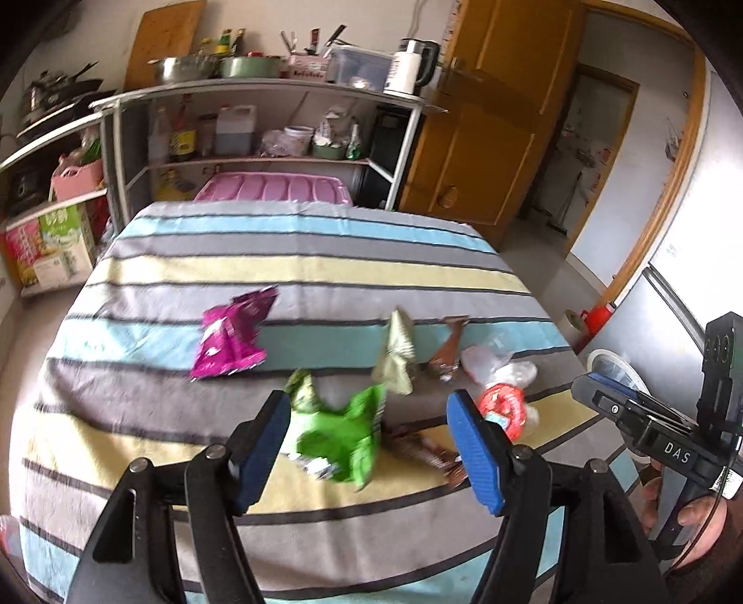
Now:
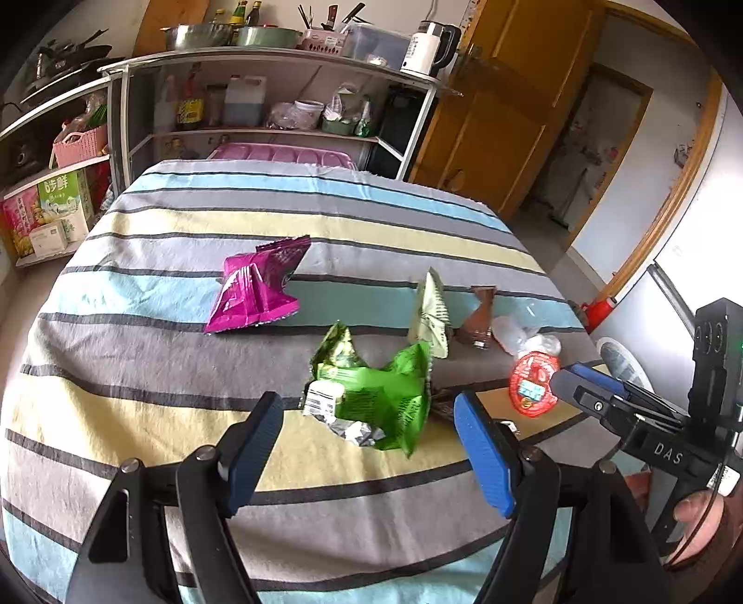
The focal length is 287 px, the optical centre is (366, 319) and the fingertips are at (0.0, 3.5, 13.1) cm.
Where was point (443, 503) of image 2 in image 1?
[400, 530]
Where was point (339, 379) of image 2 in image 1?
[298, 422]
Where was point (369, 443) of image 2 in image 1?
[328, 477]
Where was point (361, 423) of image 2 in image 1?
[320, 458]
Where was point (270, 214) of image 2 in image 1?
[250, 258]
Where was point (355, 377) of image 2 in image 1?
[310, 421]
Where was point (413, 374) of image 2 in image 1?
[362, 417]
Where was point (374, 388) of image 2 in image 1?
[327, 430]
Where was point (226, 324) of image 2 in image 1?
[206, 371]
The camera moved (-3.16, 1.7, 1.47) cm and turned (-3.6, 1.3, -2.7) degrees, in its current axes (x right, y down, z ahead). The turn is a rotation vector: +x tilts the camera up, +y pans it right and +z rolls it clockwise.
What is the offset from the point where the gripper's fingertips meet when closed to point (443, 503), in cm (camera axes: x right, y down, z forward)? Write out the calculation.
Same point in image 1: (400, 530)
Lens distortion: too large to triangulate
Depth by eye ≈ 13.1 cm
Right of the camera ≈ 4.2 cm
Down from the camera ≈ 10.2 cm
From the fingertips = (right, down, depth) − fingertips = (4.2, 10.2, 13.1) − (0.0, 3.5, 13.1) = (4.2, 6.7, 0.0) cm
If I closed now, would that point be between the fingertips? no
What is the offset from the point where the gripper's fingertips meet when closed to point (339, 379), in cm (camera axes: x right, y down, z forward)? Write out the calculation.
Same point in image 1: (298, 422)
Lens distortion: too large to triangulate
Depth by eye ≈ 13.7 cm
Right of the camera = (x − centre x) × depth / focal length = (339 − 366) × 13.7 / 287 = -1.3 cm
Down from the camera = (y − centre y) × depth / focal length = (379 − 319) × 13.7 / 287 = 2.9 cm
From the fingertips = (right, down, depth) − fingertips = (-1.3, 2.9, 13.7) − (0.0, 3.5, 13.1) = (-1.3, -0.6, 0.6) cm
If I closed now, would that point be between the fingertips? maybe
